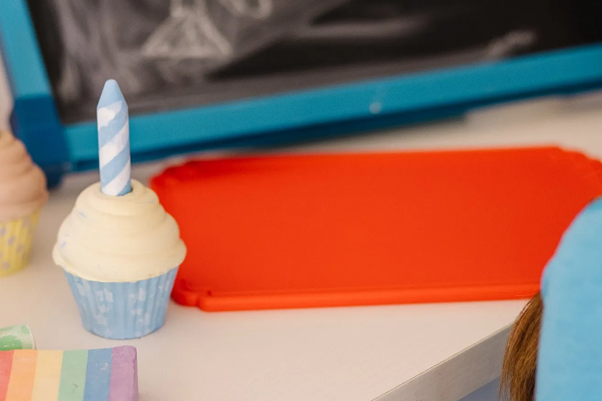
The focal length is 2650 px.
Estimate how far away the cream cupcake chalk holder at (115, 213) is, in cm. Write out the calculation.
Opposite edges: (107, 80), (127, 338)
True span ≈ 11.9 cm
Span in pixels = √((127 − 107)² + (338 − 80)²) = 259 px
Depth = focal length × true span / span in pixels = 2650 × 11.9 / 259 = 121.8 cm
